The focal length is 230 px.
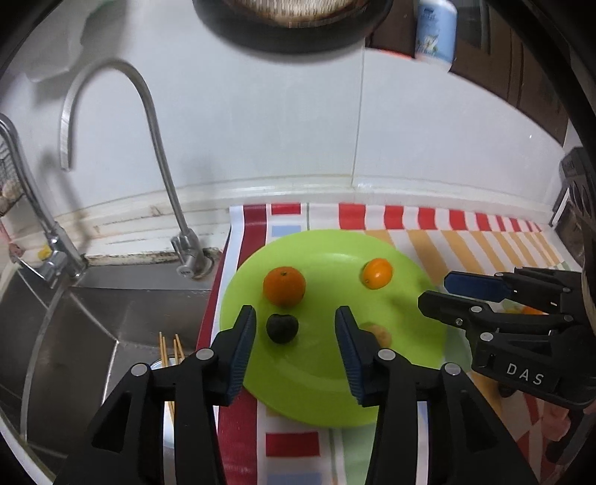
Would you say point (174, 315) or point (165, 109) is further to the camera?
point (174, 315)

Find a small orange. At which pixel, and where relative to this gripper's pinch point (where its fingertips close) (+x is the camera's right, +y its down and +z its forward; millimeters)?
(377, 273), offset (85, -14, 94)

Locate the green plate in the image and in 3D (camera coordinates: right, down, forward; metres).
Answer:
(328, 392), at (0.026, 0.111, 0.158)

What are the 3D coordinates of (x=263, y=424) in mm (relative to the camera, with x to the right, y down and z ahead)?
(-25, 137, 146)

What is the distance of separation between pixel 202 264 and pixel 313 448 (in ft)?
0.806

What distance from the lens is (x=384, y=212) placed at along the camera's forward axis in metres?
0.328

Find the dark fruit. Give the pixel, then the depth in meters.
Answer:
(282, 327), 0.187 meters

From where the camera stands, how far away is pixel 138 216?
314 mm

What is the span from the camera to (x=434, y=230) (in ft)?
1.061

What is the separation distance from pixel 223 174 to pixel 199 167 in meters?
0.038

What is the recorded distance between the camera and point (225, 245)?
11.89 inches

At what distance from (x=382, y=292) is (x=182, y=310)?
253 mm

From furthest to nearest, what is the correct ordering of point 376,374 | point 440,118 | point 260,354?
point 440,118
point 260,354
point 376,374

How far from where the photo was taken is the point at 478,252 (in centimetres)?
28.6

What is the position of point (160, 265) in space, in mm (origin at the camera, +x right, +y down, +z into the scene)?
(-198, 17, 295)

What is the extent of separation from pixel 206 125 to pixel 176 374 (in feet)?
0.934

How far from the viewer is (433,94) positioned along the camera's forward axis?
0.715 feet

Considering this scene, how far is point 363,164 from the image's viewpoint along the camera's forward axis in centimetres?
30.2

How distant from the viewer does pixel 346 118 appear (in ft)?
0.834

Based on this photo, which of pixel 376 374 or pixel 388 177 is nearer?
pixel 376 374

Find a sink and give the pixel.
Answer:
[93,321]
